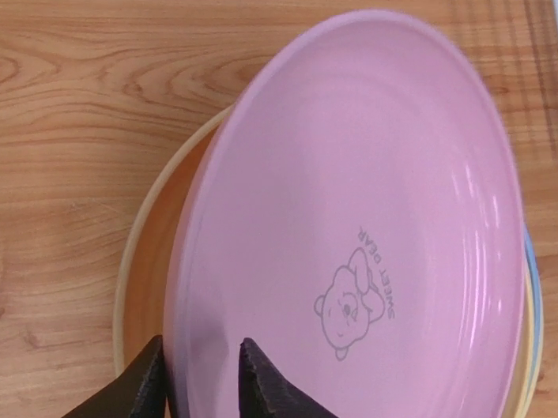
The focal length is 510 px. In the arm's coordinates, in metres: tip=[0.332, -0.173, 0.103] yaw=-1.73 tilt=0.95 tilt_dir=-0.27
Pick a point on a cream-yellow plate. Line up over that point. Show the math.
Cream-yellow plate: at (138, 292)
Spot straight below the gripper: (203, 350)
Gap right in the picture ≈ -0.017 m
Gap up in the picture ≈ 0.020 m
Picture right, in the arm's axes = (cos(yaw), sin(yaw)) = (cos(-1.73), sin(-1.73)) = (-0.159, -0.987)
Picture up, in the arm's axes = (-sin(yaw), cos(yaw)) = (0.987, -0.159)
Move = gap right × picture right + gap up × picture up = -0.017 × (-0.159, -0.987) + 0.020 × (0.987, -0.159) = (0.022, 0.014) m
New position = tip + move = (0.332, -0.173) + (0.022, 0.014) = (0.354, -0.159) m
Distance to move = √(0.022² + 0.014²) = 0.026 m
Already lined up (within 0.02 m)? 0.026 ≥ 0.02, so no
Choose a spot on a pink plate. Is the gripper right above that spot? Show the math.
Pink plate: at (358, 233)
Spot straight below the gripper: (203, 350)
Gap right in the picture ≈ 0.058 m
Gap up in the picture ≈ 0.040 m
Picture right, in the arm's axes = (cos(yaw), sin(yaw)) = (cos(-1.73), sin(-1.73)) = (-0.159, -0.987)
Picture up, in the arm's axes = (-sin(yaw), cos(yaw)) = (0.987, -0.159)
Move = gap right × picture right + gap up × picture up = 0.058 × (-0.159, -0.987) + 0.040 × (0.987, -0.159) = (0.030, -0.064) m
New position = tip + move = (0.332, -0.173) + (0.030, -0.064) = (0.362, -0.237) m
Distance to move = √(0.030² + (-0.064)²) = 0.071 m
Lined up (within 0.02 m)? 0.071 ≥ 0.02, so no
